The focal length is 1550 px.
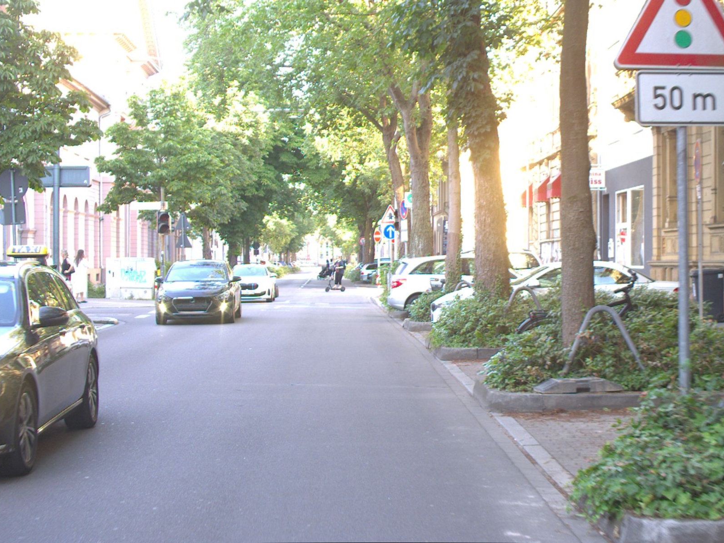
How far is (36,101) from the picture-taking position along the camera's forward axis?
28994mm

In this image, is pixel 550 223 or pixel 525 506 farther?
pixel 550 223

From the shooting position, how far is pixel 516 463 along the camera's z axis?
11.6 m

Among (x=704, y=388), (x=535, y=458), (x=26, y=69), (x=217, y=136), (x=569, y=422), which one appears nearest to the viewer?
(x=535, y=458)

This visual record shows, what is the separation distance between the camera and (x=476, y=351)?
21794 millimetres

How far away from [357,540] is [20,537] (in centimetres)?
184

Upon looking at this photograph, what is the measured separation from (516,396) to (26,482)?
5.81 metres

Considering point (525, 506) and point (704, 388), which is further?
point (704, 388)

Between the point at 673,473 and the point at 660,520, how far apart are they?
426 millimetres

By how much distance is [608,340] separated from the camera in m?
15.5

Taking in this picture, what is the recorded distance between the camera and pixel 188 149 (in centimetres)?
5741

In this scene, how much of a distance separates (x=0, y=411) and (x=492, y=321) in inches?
514

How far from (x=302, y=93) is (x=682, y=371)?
34868 mm

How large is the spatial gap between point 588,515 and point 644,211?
3404 cm

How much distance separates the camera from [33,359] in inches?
426

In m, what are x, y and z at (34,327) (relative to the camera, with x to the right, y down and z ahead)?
(-2.41, 0.41, 11.42)

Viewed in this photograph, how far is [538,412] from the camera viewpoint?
14.7 meters

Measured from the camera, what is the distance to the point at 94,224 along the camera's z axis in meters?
73.8

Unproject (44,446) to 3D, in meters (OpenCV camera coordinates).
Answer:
(-2.22, 1.22, 10.87)

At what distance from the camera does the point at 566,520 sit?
9046 mm

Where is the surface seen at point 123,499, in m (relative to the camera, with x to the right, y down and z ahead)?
(-1.50, 1.42, 9.75)

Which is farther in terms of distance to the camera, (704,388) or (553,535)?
(704,388)

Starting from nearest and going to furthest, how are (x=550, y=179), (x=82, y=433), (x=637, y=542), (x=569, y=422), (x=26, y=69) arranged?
1. (x=637, y=542)
2. (x=82, y=433)
3. (x=569, y=422)
4. (x=26, y=69)
5. (x=550, y=179)
